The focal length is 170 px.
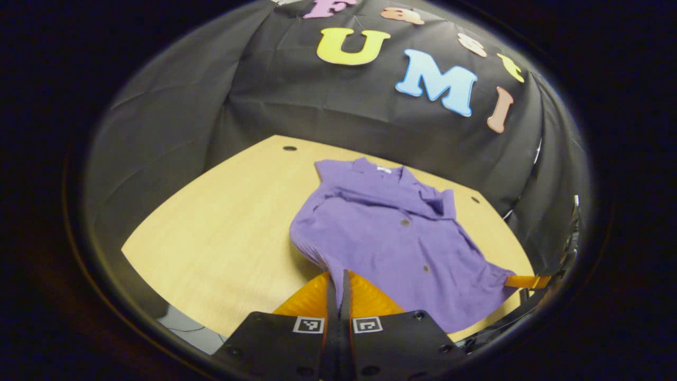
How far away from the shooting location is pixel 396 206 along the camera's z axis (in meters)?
0.413

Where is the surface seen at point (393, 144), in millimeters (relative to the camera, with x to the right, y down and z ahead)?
(260, -264, 734)

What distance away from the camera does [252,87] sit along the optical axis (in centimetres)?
66.6

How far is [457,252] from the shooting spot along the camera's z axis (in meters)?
0.307

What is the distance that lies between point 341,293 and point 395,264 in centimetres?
20.8

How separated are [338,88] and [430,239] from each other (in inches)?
29.70

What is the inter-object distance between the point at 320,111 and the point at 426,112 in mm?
487

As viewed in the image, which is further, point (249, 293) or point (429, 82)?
point (429, 82)

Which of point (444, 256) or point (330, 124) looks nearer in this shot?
point (444, 256)

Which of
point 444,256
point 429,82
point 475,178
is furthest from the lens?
point 475,178

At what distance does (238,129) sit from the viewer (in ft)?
2.761

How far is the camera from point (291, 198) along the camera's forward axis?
1.271 feet

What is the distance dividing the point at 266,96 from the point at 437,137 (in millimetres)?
890

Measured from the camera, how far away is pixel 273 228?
297 mm

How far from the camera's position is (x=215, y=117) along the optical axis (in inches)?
28.83

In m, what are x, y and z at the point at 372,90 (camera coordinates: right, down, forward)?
(0.151, -0.524, 0.607)

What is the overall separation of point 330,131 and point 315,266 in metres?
0.699

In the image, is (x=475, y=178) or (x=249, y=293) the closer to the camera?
(x=249, y=293)

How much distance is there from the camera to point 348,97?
0.644 meters

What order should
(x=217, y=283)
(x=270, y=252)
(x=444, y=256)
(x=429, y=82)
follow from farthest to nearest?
(x=429, y=82) > (x=444, y=256) > (x=270, y=252) > (x=217, y=283)

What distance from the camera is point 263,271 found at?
8.46 inches

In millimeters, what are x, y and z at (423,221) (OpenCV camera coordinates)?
(222, 82, 394)

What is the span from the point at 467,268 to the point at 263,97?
44.46 inches
